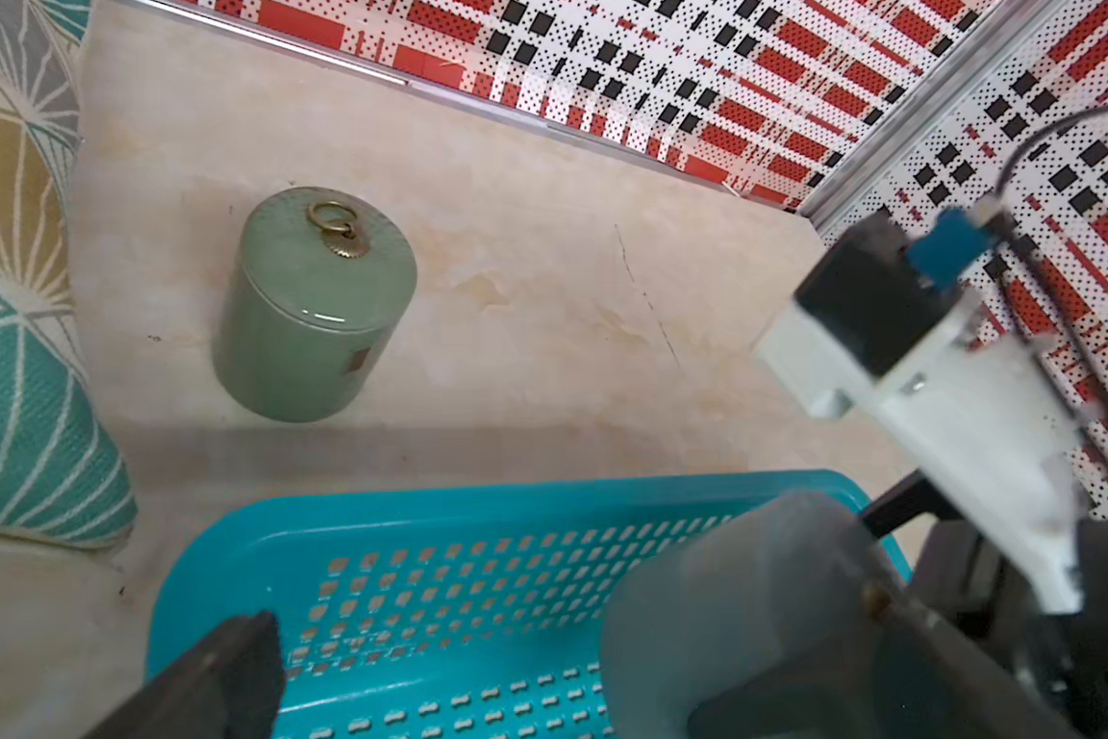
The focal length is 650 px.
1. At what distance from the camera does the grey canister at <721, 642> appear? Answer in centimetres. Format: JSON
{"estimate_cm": 19.8}
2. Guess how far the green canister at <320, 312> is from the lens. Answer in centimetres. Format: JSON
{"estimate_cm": 28.6}
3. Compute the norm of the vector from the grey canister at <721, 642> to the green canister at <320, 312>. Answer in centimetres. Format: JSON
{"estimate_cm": 20.1}
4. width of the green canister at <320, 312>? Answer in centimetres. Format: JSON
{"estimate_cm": 7.4}
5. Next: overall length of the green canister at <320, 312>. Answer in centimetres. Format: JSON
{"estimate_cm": 11.4}
